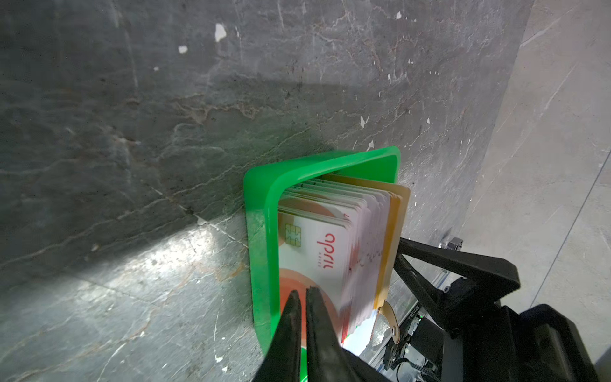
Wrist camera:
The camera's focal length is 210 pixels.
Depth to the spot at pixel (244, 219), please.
11.9 centimeters
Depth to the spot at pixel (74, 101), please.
6.7 centimeters
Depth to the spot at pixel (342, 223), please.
10.0 centimeters
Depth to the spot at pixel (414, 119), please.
22.0 centimeters
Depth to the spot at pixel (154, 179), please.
8.6 centimeters
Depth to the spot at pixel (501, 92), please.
44.2 centimeters
